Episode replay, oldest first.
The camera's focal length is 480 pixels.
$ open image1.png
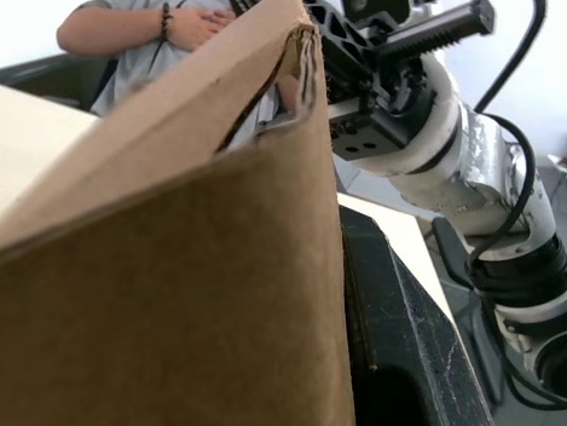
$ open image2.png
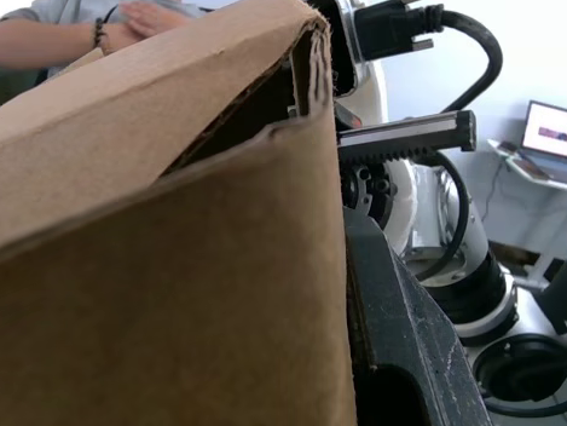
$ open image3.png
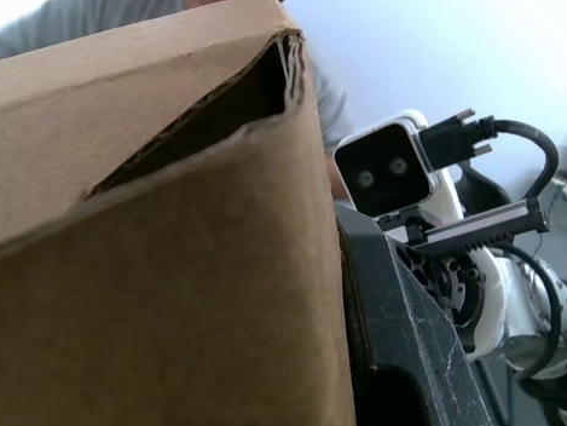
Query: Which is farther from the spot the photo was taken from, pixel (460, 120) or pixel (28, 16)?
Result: Pixel (28, 16)
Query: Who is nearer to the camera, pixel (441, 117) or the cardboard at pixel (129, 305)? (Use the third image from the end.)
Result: The cardboard at pixel (129, 305)
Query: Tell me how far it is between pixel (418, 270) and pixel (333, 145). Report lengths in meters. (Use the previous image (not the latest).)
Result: 0.246 metres
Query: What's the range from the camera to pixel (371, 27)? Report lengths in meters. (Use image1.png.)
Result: 0.214 metres
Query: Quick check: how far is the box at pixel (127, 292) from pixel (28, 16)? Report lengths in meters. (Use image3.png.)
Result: 0.918 metres
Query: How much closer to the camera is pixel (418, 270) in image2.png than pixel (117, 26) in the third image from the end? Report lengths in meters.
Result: 0.654 metres
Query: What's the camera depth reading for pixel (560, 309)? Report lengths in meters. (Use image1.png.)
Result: 0.319 metres
